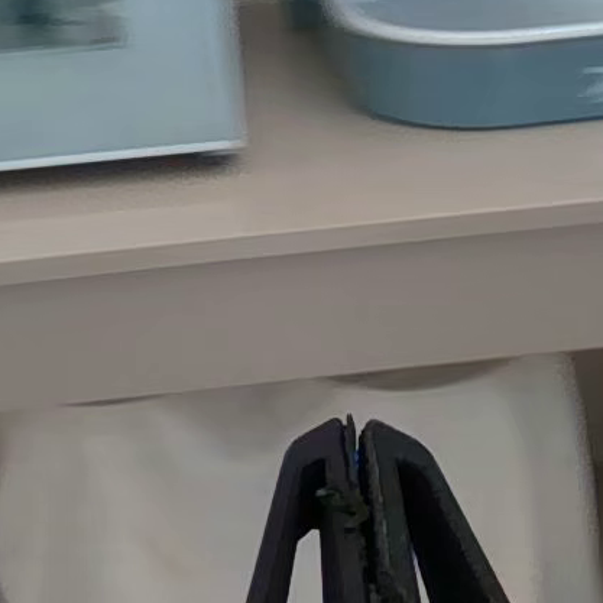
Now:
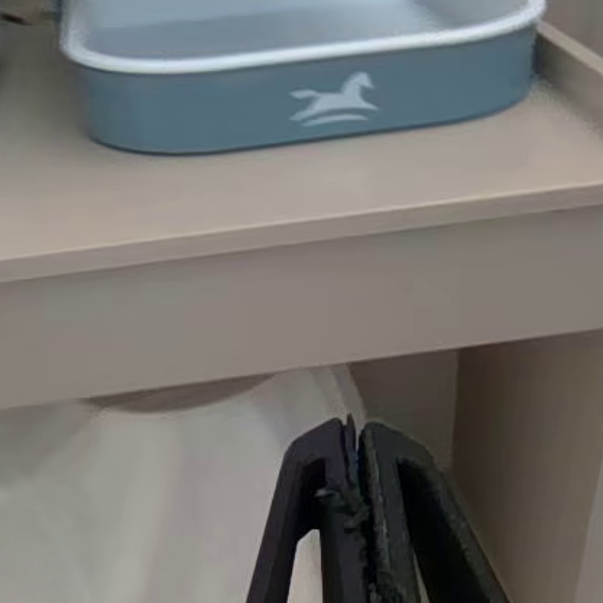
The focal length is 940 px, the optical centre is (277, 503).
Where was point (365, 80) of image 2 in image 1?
out of view
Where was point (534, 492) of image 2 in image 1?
out of view
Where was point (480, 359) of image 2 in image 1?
out of view
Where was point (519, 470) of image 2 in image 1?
out of view
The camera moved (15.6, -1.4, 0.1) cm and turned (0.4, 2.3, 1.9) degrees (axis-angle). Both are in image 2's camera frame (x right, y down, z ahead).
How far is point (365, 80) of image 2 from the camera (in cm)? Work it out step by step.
Match in image 1: out of view, so can't triangulate
Depth by eye: about 61.6 cm
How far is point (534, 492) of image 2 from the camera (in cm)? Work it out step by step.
Match in image 1: out of view, so can't triangulate
Depth by eye: about 85.4 cm
